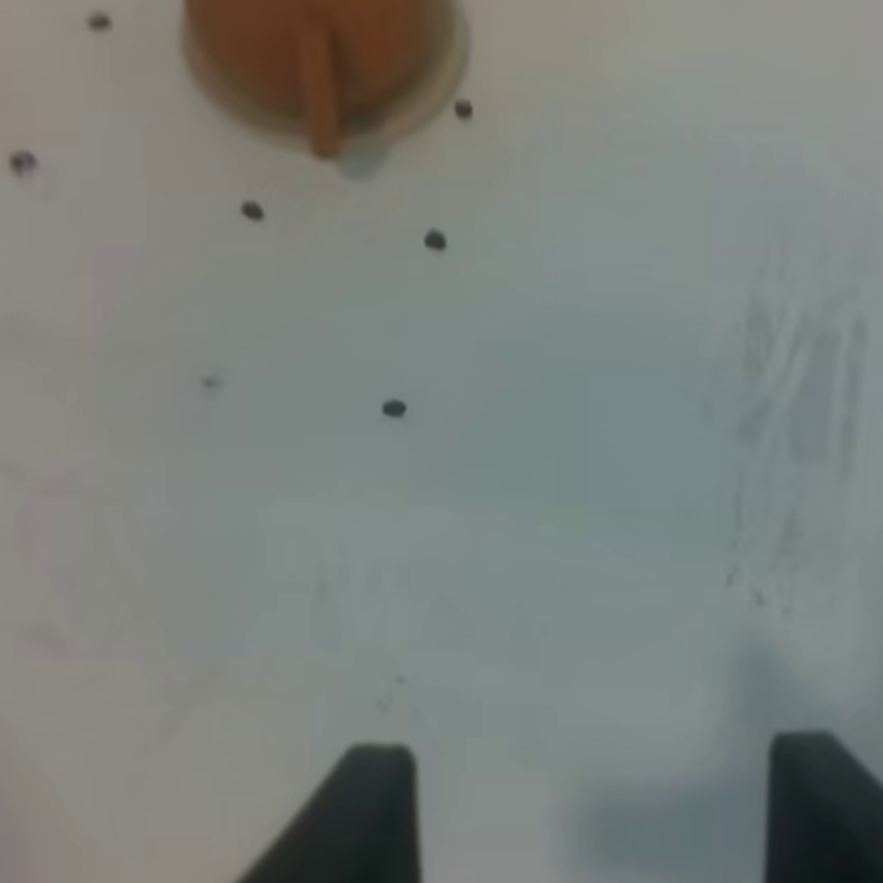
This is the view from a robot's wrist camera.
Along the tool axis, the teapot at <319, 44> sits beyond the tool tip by 36 centimeters.
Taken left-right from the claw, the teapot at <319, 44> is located 7 centimeters to the left.
